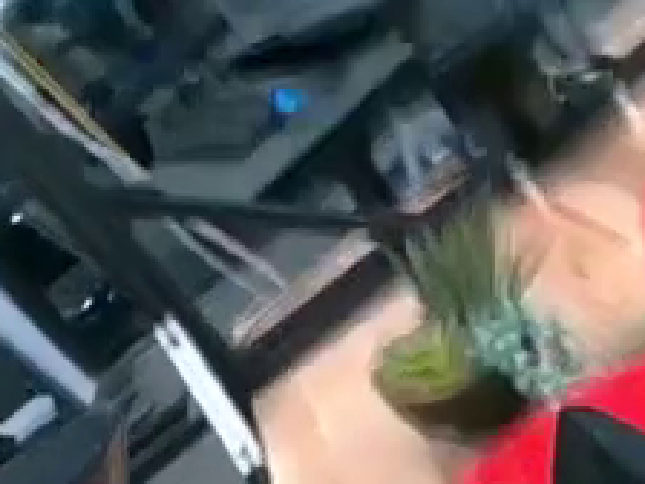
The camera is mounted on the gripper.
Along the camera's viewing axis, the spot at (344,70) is 1.29 m out.
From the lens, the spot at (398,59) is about 1.25 m away.
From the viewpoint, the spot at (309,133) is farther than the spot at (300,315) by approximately 0.35 m.
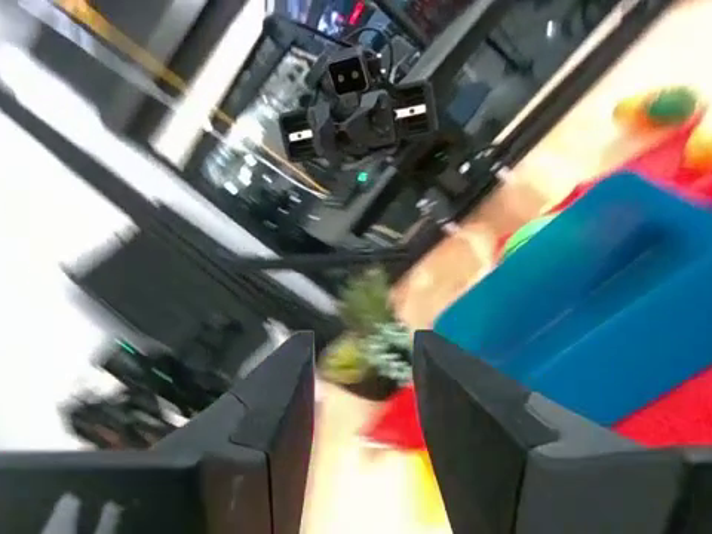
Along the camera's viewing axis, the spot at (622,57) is 0.65 m out.
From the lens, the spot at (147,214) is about 0.74 m away.
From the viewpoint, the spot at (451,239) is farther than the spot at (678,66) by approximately 0.18 m.
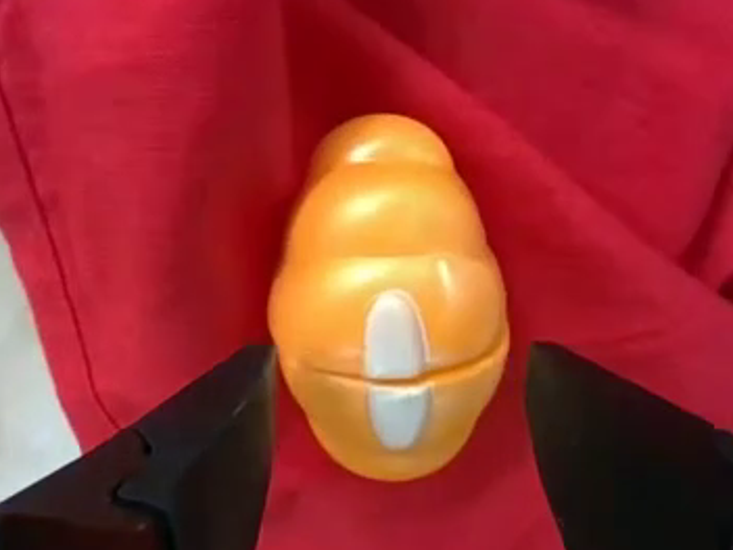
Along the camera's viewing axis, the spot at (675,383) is 0.14 m out.
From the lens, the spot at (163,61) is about 0.10 m away.
